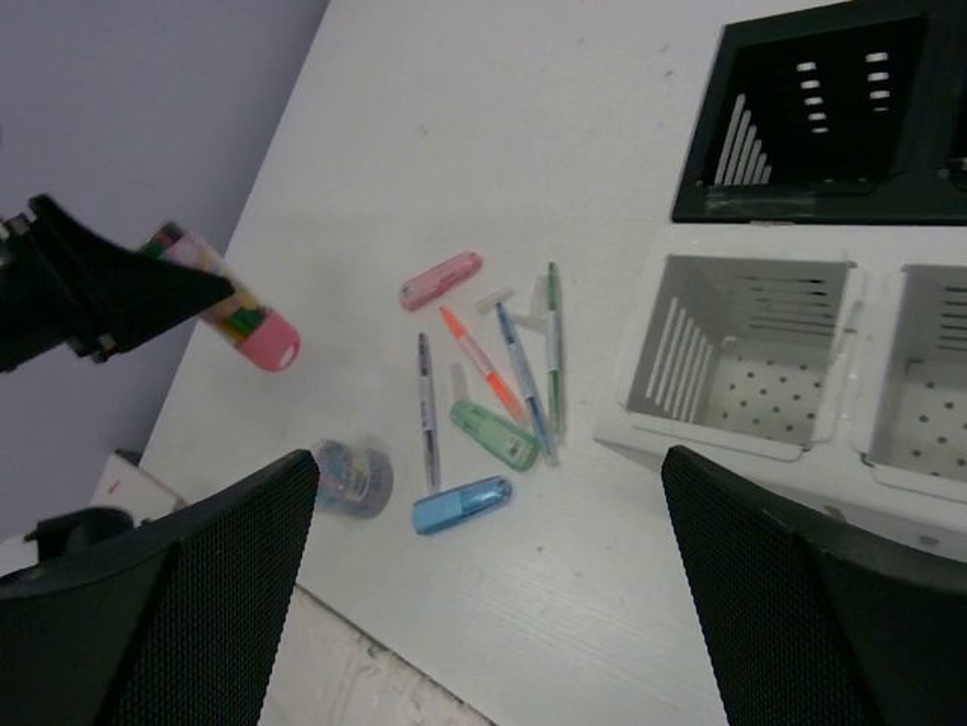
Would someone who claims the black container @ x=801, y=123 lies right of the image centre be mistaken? No.
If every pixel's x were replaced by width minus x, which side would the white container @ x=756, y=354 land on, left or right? Left.
